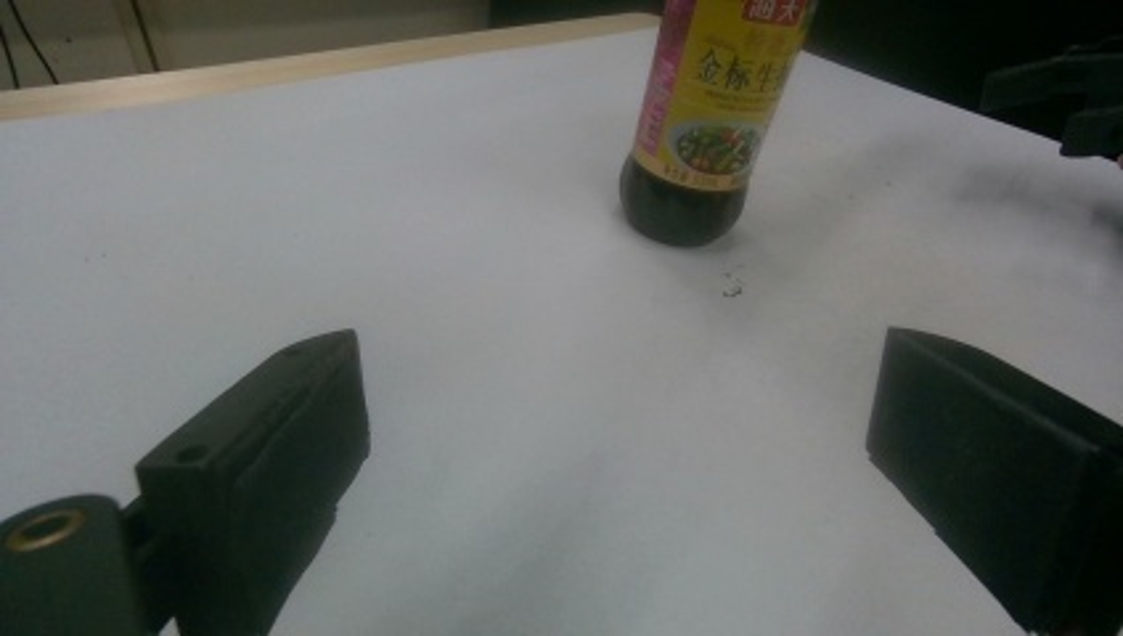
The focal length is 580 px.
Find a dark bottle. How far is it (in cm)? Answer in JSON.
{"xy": [732, 41], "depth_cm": 22.6}
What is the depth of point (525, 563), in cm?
16.6
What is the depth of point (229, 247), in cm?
25.2
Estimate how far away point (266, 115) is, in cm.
34.2
